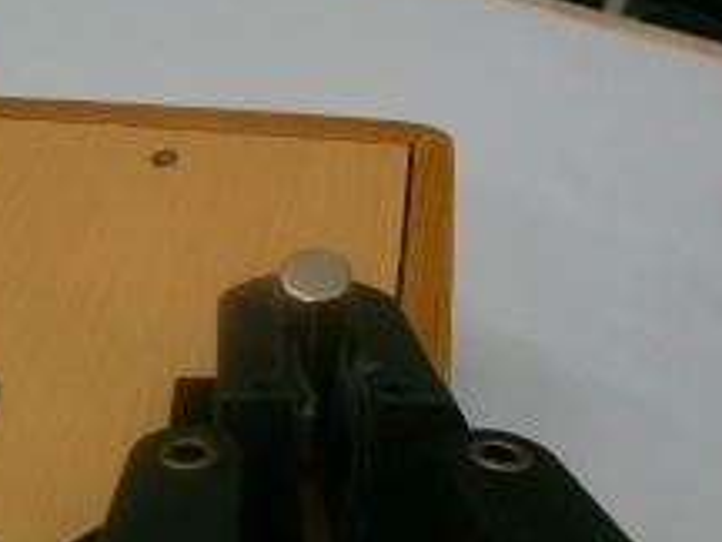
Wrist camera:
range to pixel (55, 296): 113 mm.
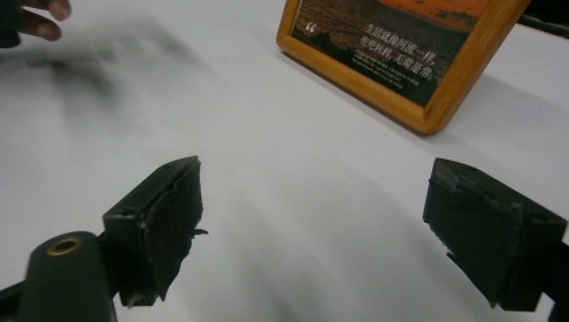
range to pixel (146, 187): 74 mm.
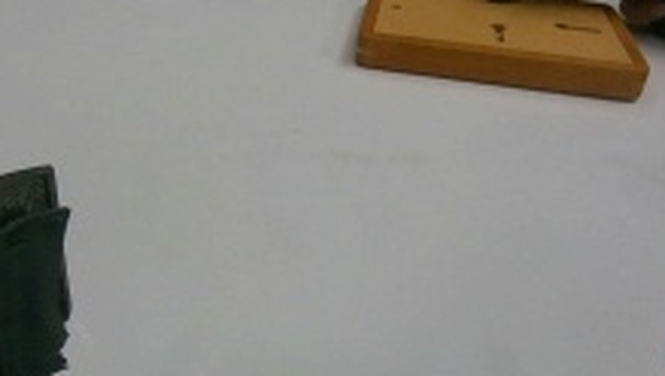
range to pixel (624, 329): 235 mm.
